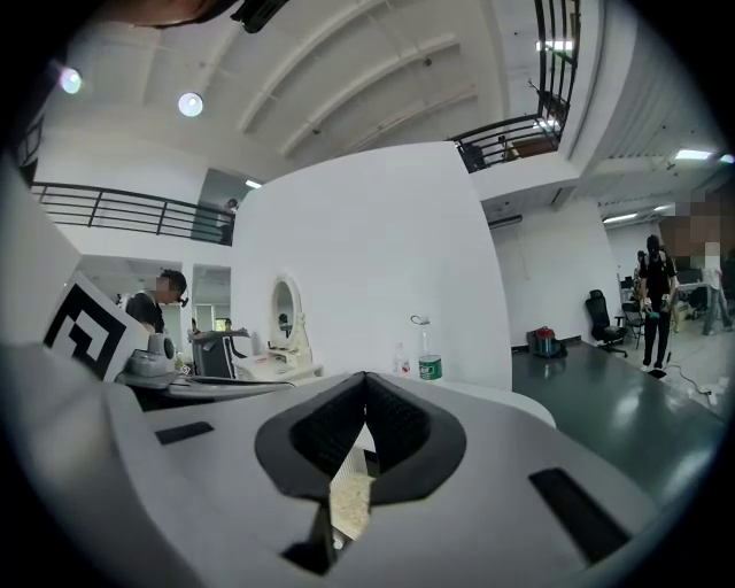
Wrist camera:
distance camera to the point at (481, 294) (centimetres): 70.8
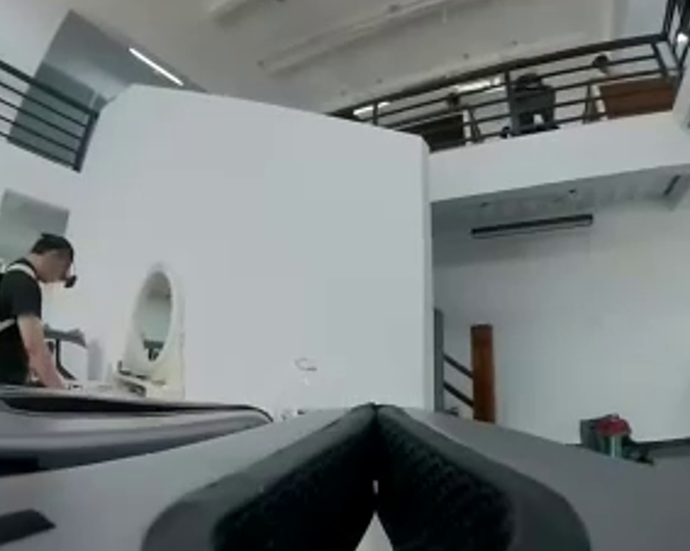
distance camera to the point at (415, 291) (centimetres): 138.5
